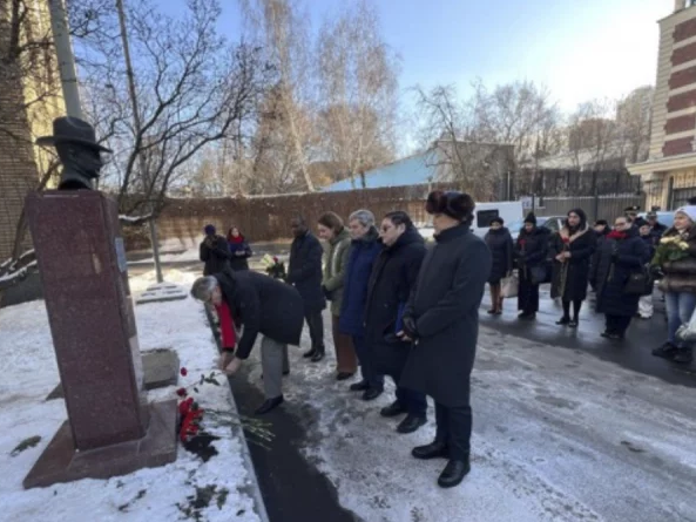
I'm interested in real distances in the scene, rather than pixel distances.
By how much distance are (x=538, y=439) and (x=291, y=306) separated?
2.14 m

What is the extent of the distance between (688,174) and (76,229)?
23.0 metres

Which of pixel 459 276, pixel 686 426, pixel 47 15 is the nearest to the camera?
pixel 459 276

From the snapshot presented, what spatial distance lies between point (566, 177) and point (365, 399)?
21.0 metres

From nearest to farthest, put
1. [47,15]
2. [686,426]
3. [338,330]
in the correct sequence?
1. [686,426]
2. [338,330]
3. [47,15]

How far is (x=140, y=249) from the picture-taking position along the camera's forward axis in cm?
2133

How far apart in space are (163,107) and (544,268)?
6819mm

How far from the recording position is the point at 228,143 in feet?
29.6

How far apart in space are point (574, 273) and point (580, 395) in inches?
102

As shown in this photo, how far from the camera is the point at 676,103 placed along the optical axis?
18.8 meters

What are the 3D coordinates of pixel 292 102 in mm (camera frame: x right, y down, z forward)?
(-3077, -8802, 22918)

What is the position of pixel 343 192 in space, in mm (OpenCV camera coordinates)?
(-270, -3688, 22373)

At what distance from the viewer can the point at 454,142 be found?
793 inches

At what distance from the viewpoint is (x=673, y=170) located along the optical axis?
18.7 metres

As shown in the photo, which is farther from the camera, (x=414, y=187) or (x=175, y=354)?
(x=414, y=187)

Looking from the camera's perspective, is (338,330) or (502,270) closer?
(338,330)

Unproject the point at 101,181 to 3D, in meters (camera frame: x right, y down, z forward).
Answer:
(-5.77, -1.87, 9.55)

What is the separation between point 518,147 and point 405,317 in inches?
966

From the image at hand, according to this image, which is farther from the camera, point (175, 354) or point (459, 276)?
point (175, 354)

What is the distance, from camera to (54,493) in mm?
2280

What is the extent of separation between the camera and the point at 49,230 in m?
2.41

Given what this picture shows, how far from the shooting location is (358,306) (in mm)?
3788

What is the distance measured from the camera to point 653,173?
19247 millimetres
